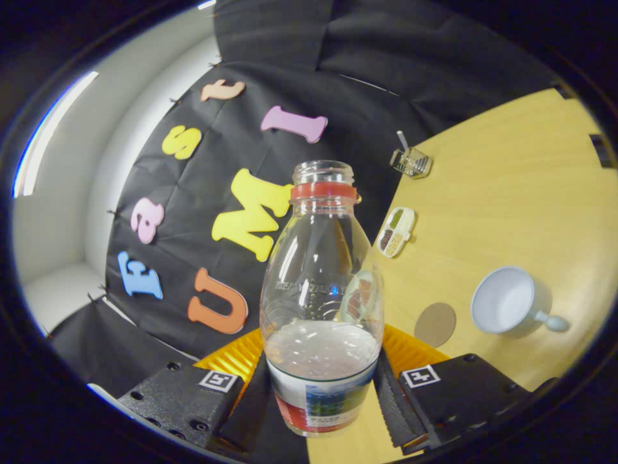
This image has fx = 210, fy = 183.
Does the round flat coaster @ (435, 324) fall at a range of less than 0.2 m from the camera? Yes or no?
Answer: No.
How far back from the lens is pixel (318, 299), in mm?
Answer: 79
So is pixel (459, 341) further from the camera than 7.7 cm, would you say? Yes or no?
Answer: Yes.
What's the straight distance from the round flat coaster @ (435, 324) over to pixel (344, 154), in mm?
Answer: 786
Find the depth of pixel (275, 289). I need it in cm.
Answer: 9
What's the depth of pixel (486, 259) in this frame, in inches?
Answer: 9
